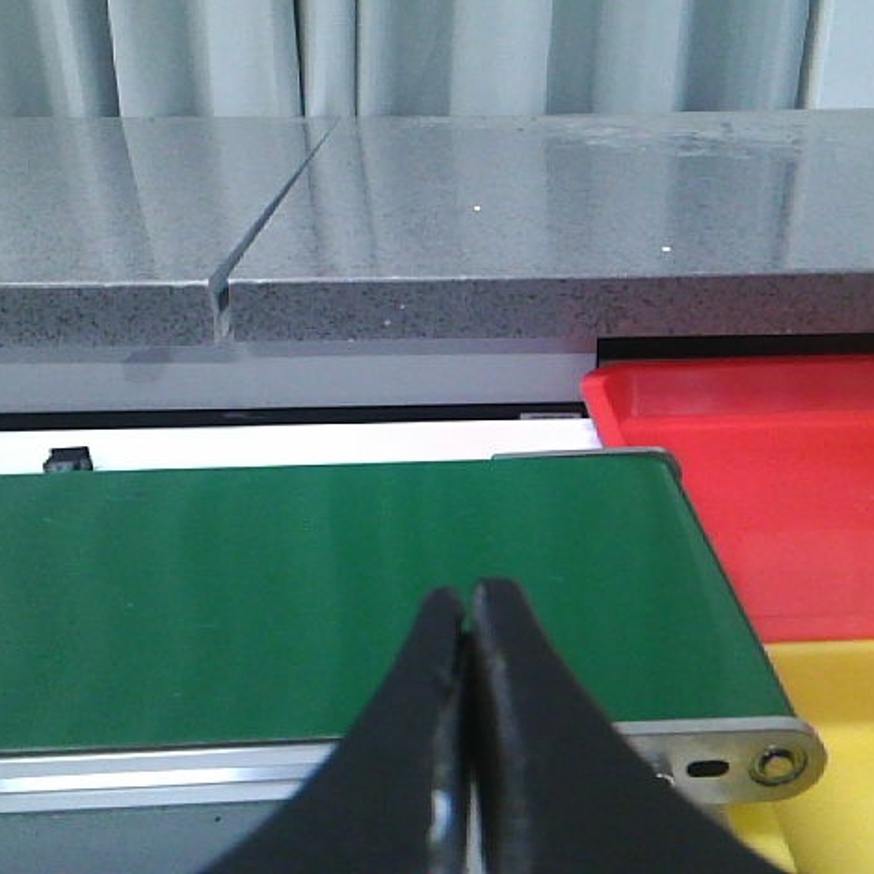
Question: Suppose the green belt seen at (246, 584) gets bumped leftward in the photo. Does that move it toward the centre?
(A) no
(B) yes
Answer: A

Question: If this photo were cropped to just its right half, would most of the green belt seen at (246, 584) survive the crop?
(A) yes
(B) no
Answer: B

